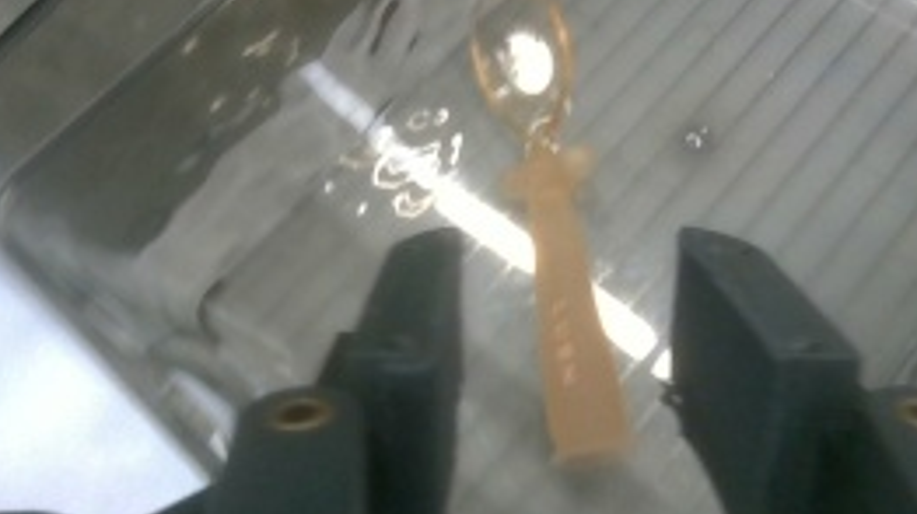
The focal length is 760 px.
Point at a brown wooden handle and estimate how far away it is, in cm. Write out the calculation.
Position in the image: (579, 372)
Edges: (534, 153), (595, 458)
Apparent span = √((595 - 534)² + (458 - 153)²) = 311 px
Real span ≈ 8.3 cm
Distance = focal length · real span / apparent span = 760 · 8.3 / 311 = 20.3 cm
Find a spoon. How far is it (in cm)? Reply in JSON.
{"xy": [519, 33], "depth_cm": 22.5}
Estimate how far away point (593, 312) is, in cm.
19.4
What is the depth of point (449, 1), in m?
0.213
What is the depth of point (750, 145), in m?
0.209
